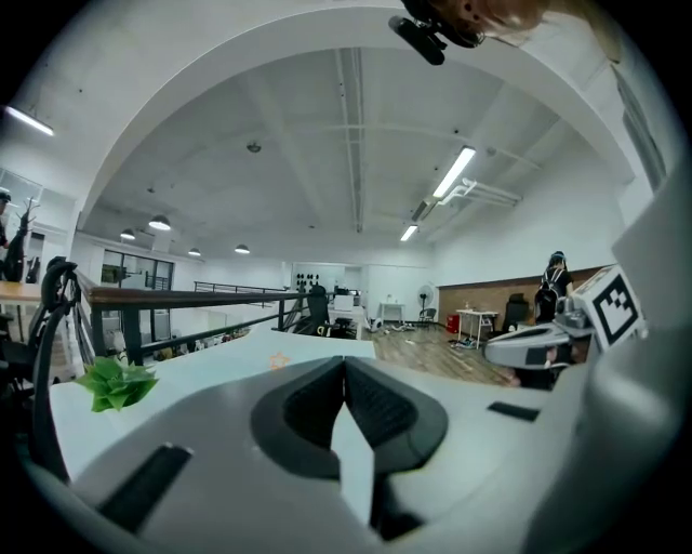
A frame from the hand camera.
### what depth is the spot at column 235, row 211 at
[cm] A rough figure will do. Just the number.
431

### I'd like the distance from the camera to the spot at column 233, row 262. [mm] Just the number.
5068

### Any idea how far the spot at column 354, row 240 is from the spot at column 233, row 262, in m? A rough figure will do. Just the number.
4.31

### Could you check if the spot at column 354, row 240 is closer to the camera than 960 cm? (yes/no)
Yes.

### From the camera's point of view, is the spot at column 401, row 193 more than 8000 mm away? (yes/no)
No.

